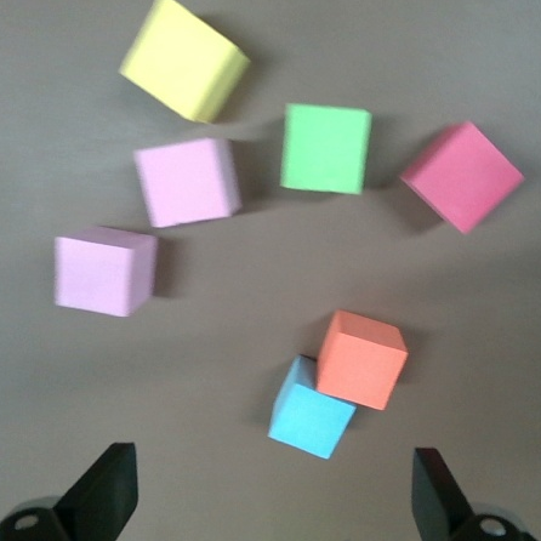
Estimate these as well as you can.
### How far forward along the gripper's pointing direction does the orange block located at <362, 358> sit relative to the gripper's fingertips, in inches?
9.3 inches

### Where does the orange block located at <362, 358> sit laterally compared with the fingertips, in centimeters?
5.9 centimeters to the right

